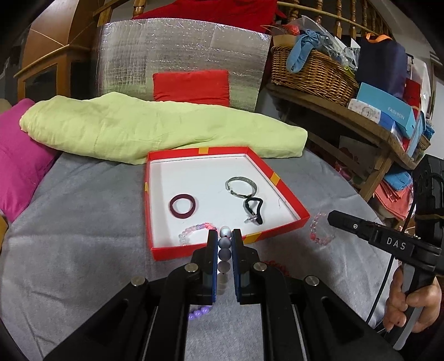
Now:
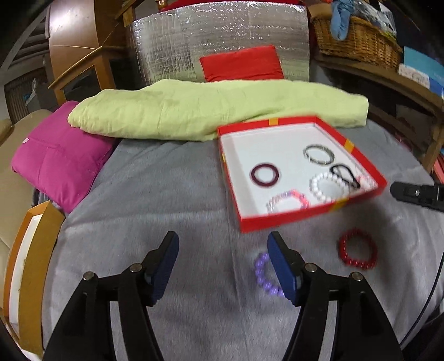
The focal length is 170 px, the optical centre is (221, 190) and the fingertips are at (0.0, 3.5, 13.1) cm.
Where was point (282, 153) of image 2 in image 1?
[204, 184]
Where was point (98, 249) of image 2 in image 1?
[36, 263]
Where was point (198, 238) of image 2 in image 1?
[118, 261]
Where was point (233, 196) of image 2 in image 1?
[149, 224]
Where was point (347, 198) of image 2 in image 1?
[259, 232]
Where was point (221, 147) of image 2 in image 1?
[146, 174]
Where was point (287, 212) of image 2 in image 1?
[197, 244]
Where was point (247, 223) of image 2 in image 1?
[158, 252]
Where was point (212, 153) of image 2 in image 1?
[140, 178]
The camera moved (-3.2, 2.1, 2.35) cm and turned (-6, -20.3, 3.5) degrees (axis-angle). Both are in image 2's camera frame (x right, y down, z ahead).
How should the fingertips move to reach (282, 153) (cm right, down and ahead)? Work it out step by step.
Same point in image 1: (204, 184)
Lens distortion: too large to triangulate
Depth by eye ≈ 30.6 cm
Right of the camera ≈ 11.5 cm
Down from the camera ≈ -7.0 cm
From the fingertips = (right, down, depth) - fingertips = (11.5, -7.0, 30.6) - (0.0, 3.5, 13.1) = (11.5, -10.5, 17.5) cm
Between the fingers? no
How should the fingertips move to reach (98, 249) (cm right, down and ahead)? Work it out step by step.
Same point in image 1: (36, 263)
Lens distortion: too large to triangulate
Depth by eye ≈ 20.6 cm
Right of the camera ≈ -19.6 cm
Down from the camera ≈ 9.4 cm
From the fingertips = (right, down, depth) - fingertips = (-19.6, 9.4, 20.6) - (0.0, 3.5, 13.1) = (-19.6, 5.9, 7.5) cm
Between the fingers? no
